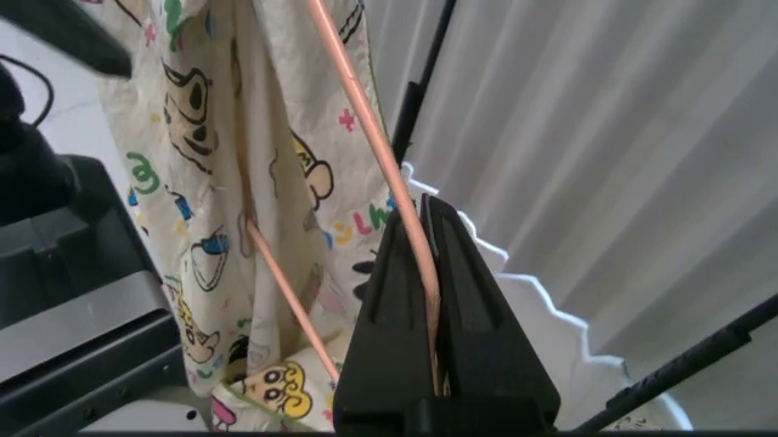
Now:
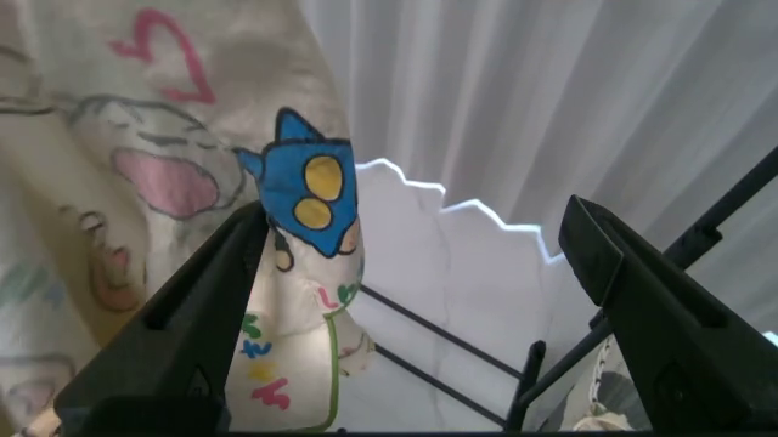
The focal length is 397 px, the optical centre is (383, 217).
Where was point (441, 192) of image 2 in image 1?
[504, 259]
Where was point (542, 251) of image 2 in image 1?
[583, 349]
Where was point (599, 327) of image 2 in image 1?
[615, 405]
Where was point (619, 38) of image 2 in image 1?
[715, 169]
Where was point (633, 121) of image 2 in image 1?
[710, 250]
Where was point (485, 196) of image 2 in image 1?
[543, 277]
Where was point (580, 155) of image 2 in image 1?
[648, 266]
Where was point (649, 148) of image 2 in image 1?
[720, 280]
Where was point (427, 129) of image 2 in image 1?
[511, 198]
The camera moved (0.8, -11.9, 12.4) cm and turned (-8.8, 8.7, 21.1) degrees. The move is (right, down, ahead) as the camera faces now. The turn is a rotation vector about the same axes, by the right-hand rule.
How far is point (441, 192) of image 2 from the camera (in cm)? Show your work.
Match in image 1: (504, 259)
Lens distortion: small
With the camera's turn undone = (504, 259) rotated by (8.8, -8.7, -21.1) degrees = (438, 165)
Shift in y = 165 - 192 = -27 px
Pixels from centre = 165 - 217 = -52 px
Depth = (focal length * move down - pixels from centre * move ahead) / shift = (397 * (-11.9) - (-52) * 12.4) / (-27) = (-4724.3 - (-644.8)) / (-27) = -4079.5 / (-27) = 151.1 cm
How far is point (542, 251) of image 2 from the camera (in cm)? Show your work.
Match in image 1: (583, 349)
Lens distortion: small
With the camera's turn undone = (583, 349) rotated by (8.8, -8.7, -21.1) degrees = (529, 217)
Shift in y = 217 - 251 = -34 px
Pixels from centre = 217 - 217 = 0 px
Depth = (focal length * move down - pixels from centre * move ahead) / shift = (397 * (-11.9) - 0 * 12.4) / (-34) = (-4724.3 - 0) / (-34) = -4724.3 / (-34) = 139.0 cm
